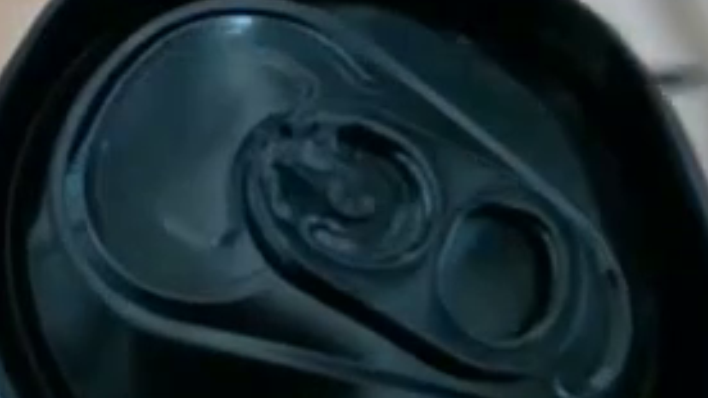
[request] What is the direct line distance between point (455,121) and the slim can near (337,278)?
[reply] about 0.020 m
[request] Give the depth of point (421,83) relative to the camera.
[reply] about 0.079 m
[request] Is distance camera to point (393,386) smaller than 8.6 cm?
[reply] yes
